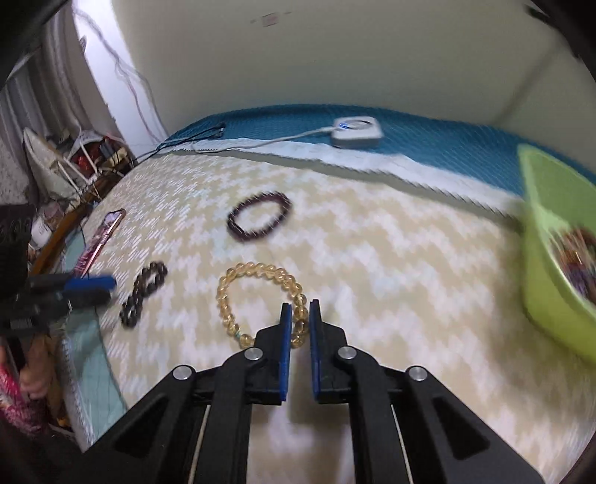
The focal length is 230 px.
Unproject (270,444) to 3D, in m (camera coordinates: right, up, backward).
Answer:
(-0.013, -0.092, -0.081)

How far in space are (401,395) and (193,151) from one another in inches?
18.69

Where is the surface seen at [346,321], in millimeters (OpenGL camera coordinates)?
(25, -36, -116)

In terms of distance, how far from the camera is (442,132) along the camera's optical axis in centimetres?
23.2

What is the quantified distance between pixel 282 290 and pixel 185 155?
391 mm

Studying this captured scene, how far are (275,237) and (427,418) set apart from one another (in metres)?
0.148

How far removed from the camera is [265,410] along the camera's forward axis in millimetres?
94

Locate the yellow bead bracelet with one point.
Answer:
(238, 275)

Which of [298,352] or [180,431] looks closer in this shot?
[180,431]

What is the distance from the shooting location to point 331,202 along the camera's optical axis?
18.0 cm

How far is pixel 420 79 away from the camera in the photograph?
219 millimetres

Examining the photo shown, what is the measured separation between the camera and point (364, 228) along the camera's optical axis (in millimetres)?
154

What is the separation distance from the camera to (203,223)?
0.205 metres

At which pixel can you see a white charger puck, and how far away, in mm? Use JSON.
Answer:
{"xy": [355, 130], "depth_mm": 244}

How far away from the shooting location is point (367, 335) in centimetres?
10.8

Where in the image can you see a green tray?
[540,238]

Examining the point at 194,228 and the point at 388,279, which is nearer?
the point at 388,279

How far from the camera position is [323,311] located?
123 mm

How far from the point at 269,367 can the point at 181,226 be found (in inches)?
7.44

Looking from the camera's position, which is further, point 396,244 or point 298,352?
point 396,244
